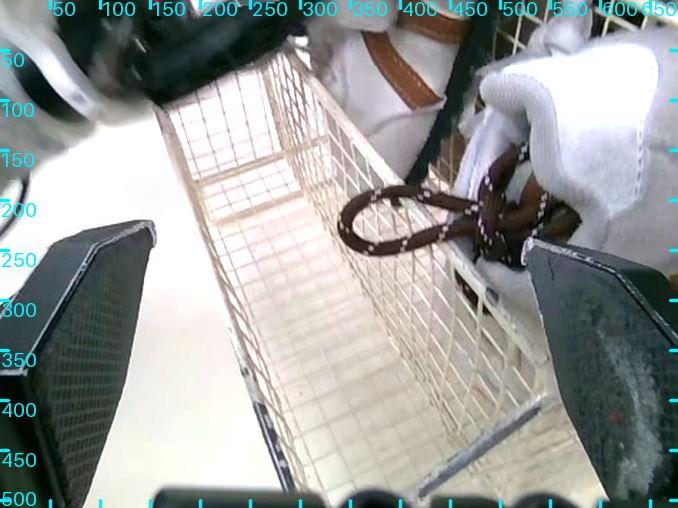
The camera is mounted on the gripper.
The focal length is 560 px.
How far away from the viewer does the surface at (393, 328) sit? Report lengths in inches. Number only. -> 11.2
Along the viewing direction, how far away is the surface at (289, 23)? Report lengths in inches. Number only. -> 7.5
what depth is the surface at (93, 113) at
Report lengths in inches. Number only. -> 8.6
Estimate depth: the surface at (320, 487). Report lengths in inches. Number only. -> 9.8
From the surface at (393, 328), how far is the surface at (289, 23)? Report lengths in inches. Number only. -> 6.2
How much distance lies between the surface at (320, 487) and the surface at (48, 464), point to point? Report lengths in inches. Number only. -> 7.9
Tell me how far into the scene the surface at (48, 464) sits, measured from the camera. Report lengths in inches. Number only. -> 2.5
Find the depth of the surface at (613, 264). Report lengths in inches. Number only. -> 3.2
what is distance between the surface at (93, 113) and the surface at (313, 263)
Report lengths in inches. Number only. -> 6.0
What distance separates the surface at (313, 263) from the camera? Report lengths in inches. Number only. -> 13.0
